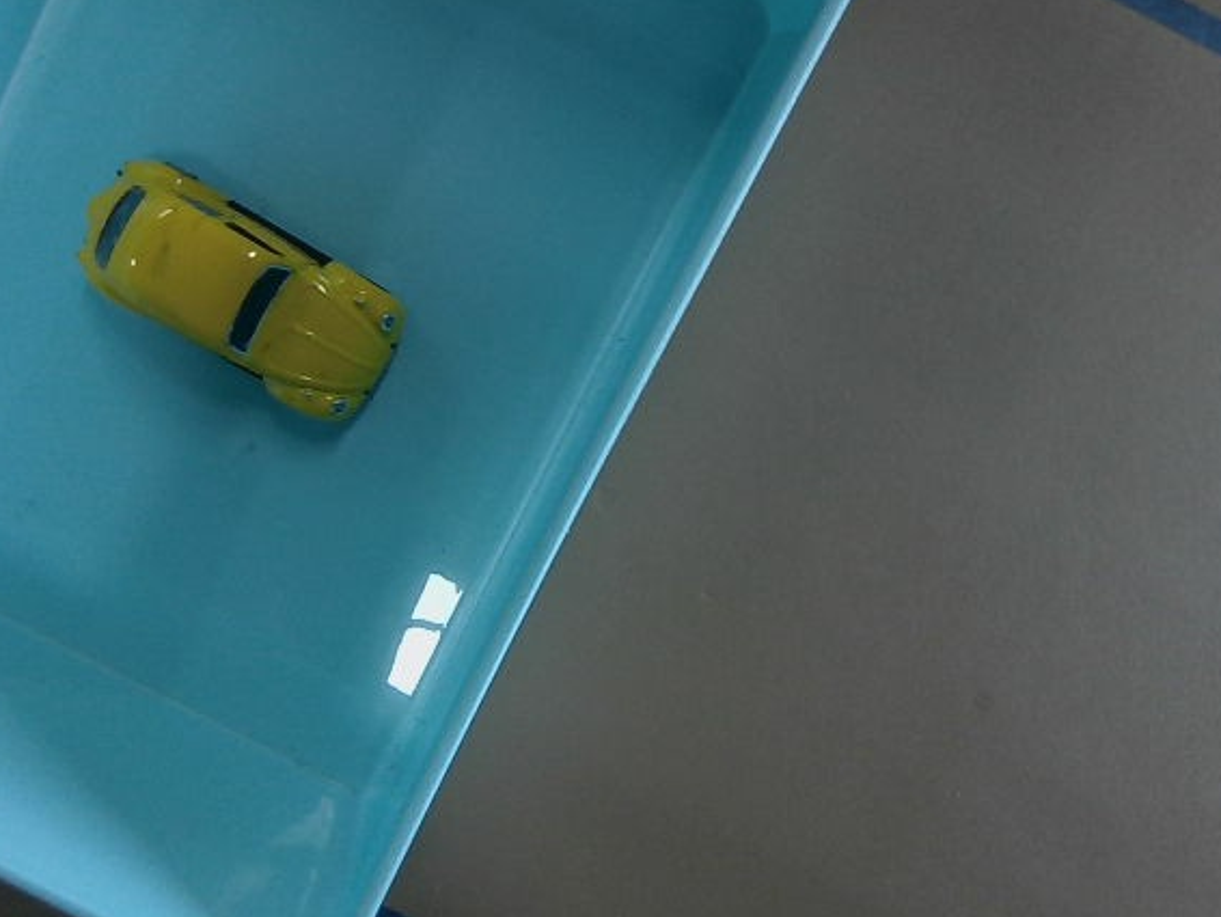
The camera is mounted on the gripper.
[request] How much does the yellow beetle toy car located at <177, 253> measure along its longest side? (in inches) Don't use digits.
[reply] four inches
